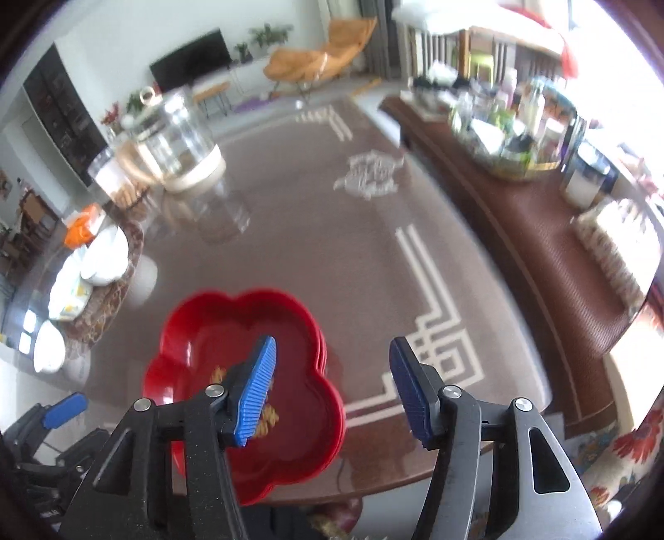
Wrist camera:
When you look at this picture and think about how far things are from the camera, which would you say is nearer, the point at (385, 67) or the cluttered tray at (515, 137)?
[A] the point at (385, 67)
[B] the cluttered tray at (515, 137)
B
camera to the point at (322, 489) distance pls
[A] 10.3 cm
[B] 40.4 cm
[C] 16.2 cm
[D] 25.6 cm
C
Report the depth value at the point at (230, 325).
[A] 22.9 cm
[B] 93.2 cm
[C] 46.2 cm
A
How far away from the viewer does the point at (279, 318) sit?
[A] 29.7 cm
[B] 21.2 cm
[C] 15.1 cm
B
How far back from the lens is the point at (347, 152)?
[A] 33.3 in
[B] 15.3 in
B
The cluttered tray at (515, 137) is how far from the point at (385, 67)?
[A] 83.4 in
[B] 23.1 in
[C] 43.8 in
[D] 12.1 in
A
